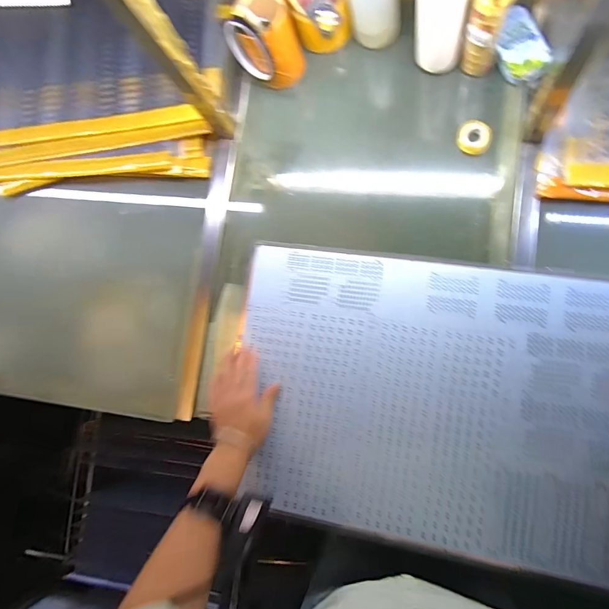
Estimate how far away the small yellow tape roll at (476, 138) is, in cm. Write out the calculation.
Endpoints: (455, 138), (492, 138)
Actual size ≈ 5.7 cm
Size in the image = 492 - 455 = 37 px
Focal length ≈ 350 px
Depth = focal length · actual size / size in the image = 350 · 5.7 / 37 = 53.9 cm
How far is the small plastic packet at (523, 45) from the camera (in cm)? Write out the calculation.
Endpoints: (520, 5), (520, 85)
Actual size ≈ 12.5 cm
Size in the image = 85 - 5 = 80 px
Depth = focal length · actual size / size in the image = 350 · 12.5 / 80 = 54.7 cm
